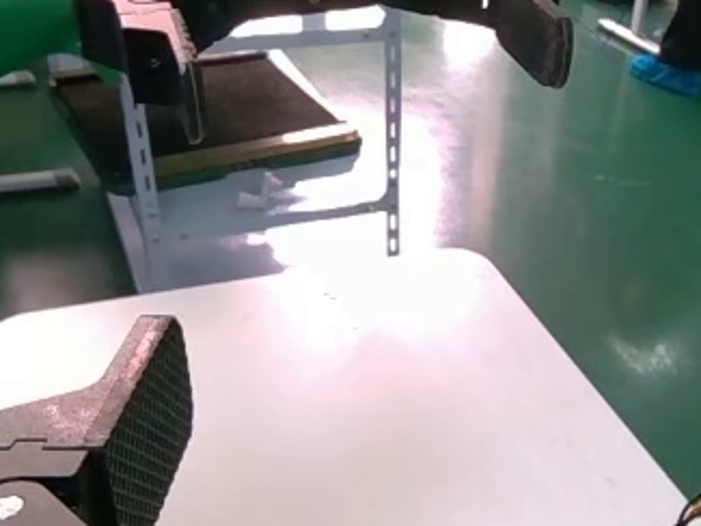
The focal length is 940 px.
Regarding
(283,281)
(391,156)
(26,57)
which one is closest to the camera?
(283,281)

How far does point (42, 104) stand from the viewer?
3093 mm

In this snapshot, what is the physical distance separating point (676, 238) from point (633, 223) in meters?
0.136

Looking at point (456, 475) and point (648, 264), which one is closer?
point (456, 475)

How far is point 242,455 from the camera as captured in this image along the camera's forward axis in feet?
2.856

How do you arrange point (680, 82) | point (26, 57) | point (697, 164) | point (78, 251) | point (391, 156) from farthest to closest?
point (680, 82), point (697, 164), point (78, 251), point (391, 156), point (26, 57)

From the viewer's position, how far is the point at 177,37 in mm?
264

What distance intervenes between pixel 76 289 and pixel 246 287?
3.933 ft

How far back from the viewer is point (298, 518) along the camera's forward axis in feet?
2.635

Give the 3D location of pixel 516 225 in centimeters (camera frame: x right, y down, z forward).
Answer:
(47.7, -10.6, 265.1)

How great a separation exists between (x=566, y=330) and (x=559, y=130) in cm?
120.5

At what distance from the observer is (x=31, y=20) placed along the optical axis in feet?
4.517

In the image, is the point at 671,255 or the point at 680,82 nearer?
the point at 671,255

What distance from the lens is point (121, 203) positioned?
2.291m

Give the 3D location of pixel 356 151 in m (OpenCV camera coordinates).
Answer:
(0.019, -0.235, 2.013)

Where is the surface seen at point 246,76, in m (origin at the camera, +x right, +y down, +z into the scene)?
(-0.238, -0.439, 2.265)

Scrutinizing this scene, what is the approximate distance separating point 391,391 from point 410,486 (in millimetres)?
134

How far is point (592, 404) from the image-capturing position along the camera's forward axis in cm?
92.8

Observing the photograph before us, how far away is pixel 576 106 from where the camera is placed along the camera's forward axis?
3.404m

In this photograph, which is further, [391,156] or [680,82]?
[680,82]

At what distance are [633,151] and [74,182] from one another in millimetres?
1749

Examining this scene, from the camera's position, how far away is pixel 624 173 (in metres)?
2.948

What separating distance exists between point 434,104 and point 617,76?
826 millimetres
